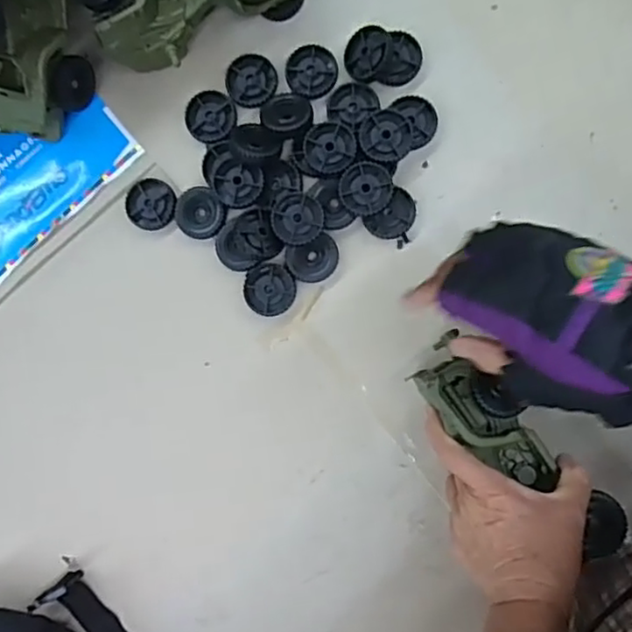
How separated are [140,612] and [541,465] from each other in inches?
14.29

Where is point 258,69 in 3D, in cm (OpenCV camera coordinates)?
(-5.0, -21.4, 56.4)

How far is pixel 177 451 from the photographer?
0.573m

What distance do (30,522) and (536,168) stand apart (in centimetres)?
55.0

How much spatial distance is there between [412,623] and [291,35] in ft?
1.696

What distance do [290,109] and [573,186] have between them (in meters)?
0.247

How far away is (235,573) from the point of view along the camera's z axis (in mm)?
561

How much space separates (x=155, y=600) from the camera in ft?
1.856

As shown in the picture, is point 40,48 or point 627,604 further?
point 40,48

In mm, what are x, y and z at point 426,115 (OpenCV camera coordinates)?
(93, -170, 548)

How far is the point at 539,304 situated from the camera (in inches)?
14.06

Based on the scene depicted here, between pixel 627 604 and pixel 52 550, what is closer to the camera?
pixel 627 604

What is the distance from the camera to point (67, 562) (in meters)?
0.564

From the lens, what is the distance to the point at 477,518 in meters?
0.450

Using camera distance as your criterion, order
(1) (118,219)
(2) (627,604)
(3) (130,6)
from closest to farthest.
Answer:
1. (2) (627,604)
2. (3) (130,6)
3. (1) (118,219)

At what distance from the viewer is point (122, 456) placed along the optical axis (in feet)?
1.906

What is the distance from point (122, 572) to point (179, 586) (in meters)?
0.053

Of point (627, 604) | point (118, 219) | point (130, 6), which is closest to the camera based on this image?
point (627, 604)

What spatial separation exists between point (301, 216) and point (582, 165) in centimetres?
23.8

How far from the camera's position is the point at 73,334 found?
584 mm

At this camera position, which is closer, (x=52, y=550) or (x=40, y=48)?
(x=40, y=48)

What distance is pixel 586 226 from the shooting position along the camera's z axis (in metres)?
0.535

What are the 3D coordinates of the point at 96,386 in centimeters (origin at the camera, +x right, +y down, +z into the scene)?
(-19.8, 6.3, 58.4)
